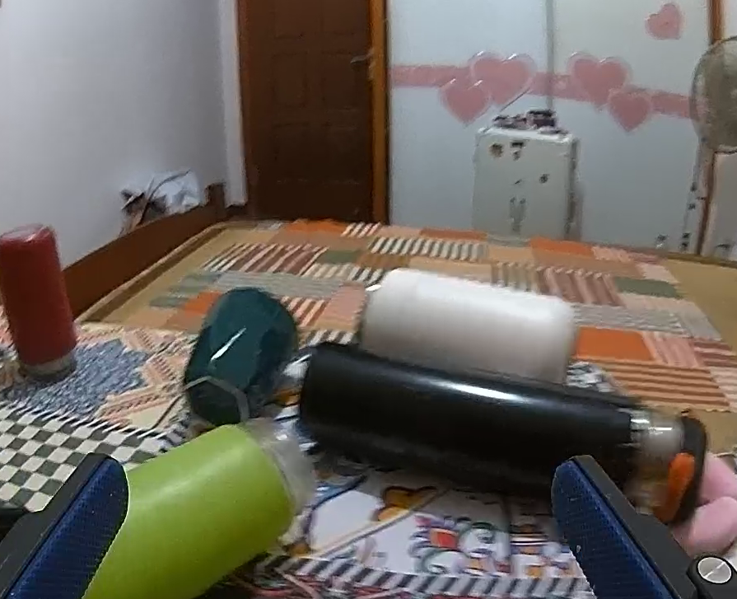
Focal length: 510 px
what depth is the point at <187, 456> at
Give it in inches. Maybe 7.6 inches.
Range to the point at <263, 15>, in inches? 100.7 inches.
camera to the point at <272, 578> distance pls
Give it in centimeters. Estimated at 20.6 centimeters.
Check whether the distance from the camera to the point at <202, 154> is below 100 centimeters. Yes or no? No
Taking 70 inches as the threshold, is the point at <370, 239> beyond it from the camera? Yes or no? No
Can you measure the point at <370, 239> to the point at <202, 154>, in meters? I get 1.689 meters.
